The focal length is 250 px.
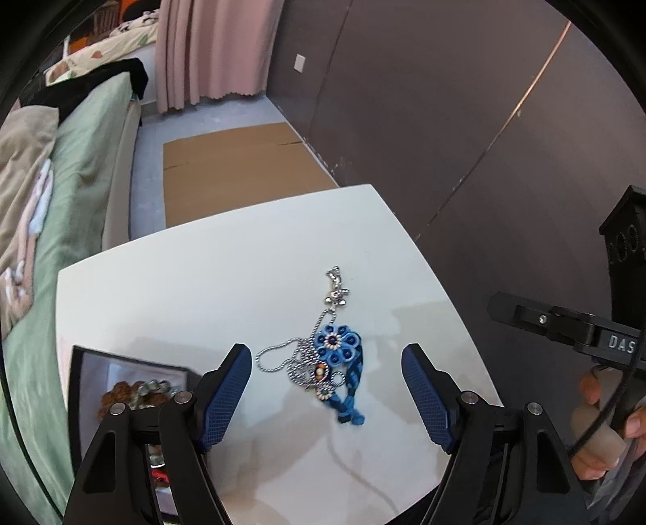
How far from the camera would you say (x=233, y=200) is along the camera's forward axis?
0.829 metres

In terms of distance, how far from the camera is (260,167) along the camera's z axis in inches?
37.05

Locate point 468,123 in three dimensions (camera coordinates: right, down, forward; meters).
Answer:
(0.341, -0.374, 0.432)

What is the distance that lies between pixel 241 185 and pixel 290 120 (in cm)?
59.8

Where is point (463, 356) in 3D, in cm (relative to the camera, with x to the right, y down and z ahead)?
(15.6, 8.6, 24.1)

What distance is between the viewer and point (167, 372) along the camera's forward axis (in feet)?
0.438

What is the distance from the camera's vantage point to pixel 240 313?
0.213 metres

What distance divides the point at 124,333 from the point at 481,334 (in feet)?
2.499

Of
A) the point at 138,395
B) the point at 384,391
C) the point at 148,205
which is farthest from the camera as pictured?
the point at 148,205

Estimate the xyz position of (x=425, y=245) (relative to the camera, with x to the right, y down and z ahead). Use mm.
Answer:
(301, -107, 698)

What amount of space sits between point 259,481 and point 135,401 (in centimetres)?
11.6

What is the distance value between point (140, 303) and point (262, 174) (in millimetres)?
870

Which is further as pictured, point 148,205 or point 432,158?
point 148,205

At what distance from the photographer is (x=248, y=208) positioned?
0.878 feet

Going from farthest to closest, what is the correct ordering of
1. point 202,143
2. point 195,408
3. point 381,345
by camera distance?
1. point 202,143
2. point 381,345
3. point 195,408

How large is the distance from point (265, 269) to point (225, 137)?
1121mm

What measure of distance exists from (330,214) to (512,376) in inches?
25.66

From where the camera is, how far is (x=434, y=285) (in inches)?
10.88

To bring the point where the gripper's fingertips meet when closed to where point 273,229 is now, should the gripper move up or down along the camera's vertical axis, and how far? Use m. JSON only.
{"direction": "up", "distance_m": 0.090}

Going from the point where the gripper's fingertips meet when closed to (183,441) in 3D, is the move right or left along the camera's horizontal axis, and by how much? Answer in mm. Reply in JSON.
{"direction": "left", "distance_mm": 40}

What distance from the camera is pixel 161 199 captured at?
2.492ft

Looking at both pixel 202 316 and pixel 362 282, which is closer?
pixel 202 316

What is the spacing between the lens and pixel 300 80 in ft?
3.039

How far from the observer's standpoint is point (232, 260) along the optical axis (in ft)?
0.768

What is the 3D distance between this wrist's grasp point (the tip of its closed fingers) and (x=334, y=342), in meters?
0.078

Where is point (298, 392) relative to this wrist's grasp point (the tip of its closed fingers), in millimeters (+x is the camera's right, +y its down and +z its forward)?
(-22, 59, 63)

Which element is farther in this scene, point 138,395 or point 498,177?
point 498,177
